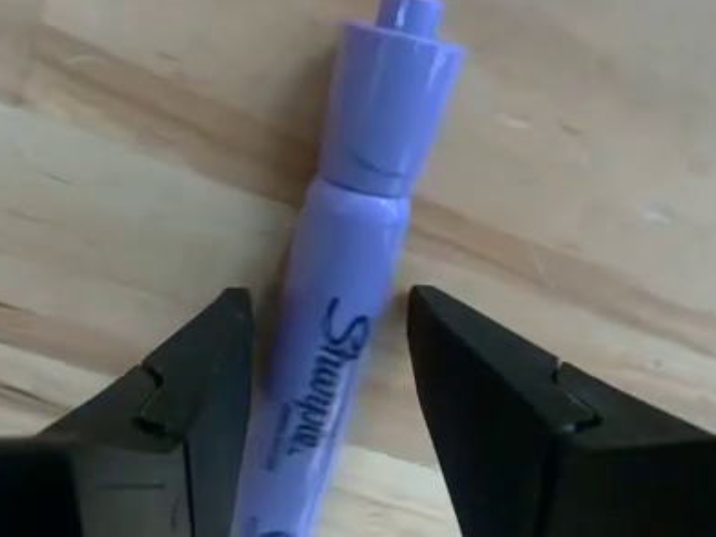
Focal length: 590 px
For alignment with the purple marker at pixel (x=344, y=282), how should the TCP move sideways and vertically in the tool frame (m)?
Roughly 0.000 m to the right and 0.010 m up.
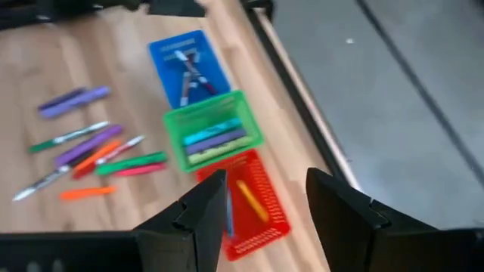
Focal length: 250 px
For alignment with the red basket at pixel (x=249, y=204), how should the TCP move sideways and vertically in the tool frame (m)?
Roughly 0.004 m to the left and 0.219 m down.
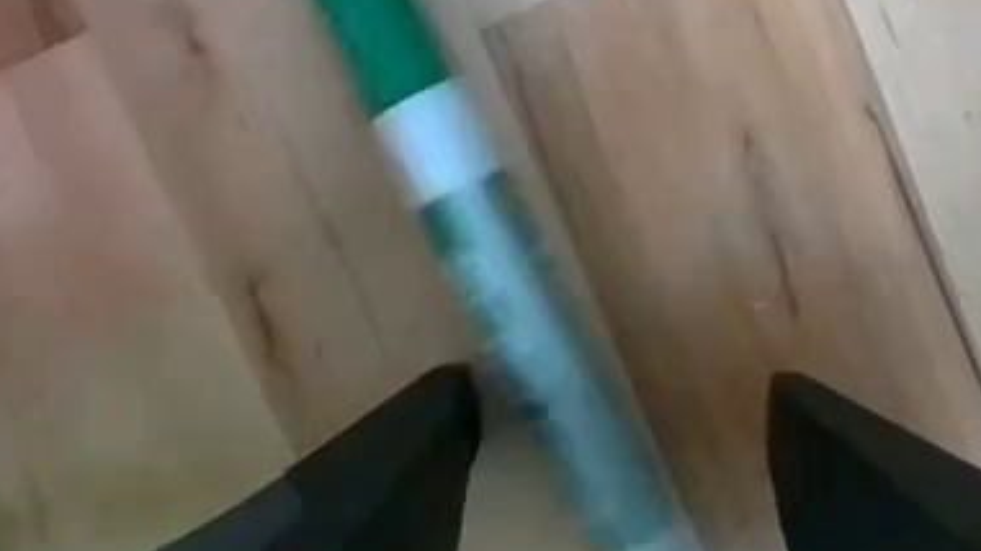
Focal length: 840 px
For alignment with the green-and-white plastic marker, how should the TCP move sideways and vertically in the tool frame (m)?
Roughly 0.019 m to the left and 0.025 m up.
